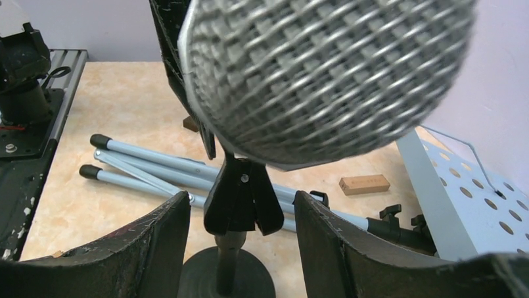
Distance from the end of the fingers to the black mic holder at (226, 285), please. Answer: I estimate 15.9 centimetres.
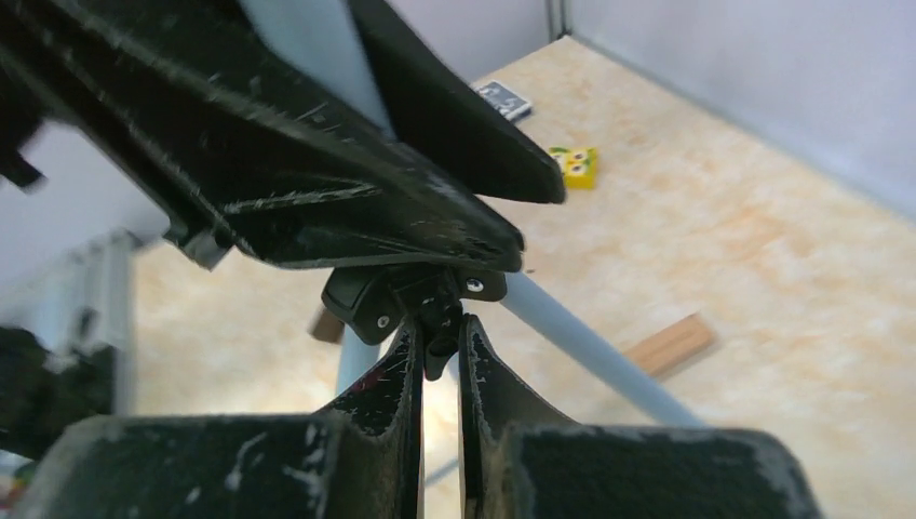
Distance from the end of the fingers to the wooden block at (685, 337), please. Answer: I estimate 28.9 centimetres.
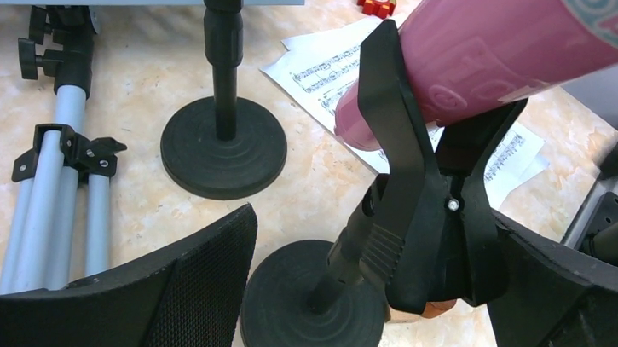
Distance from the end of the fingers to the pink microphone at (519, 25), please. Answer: I estimate 9.8 centimetres.
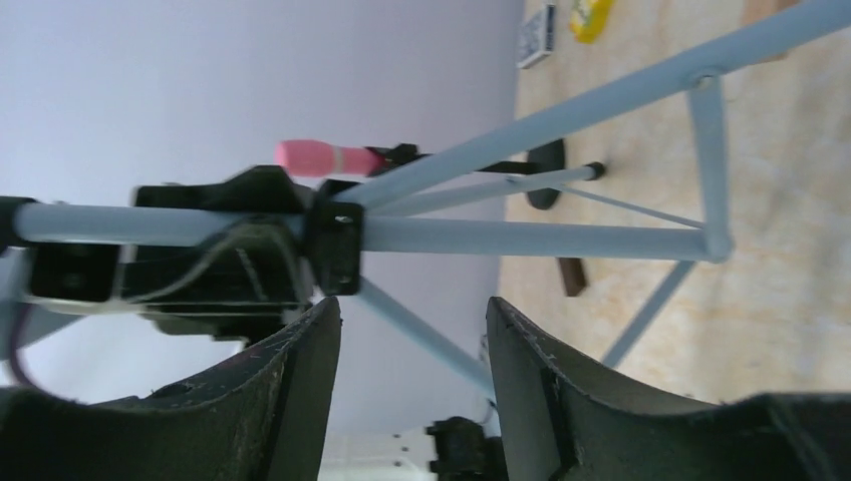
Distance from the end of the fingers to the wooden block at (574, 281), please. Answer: I estimate 38.1 centimetres.
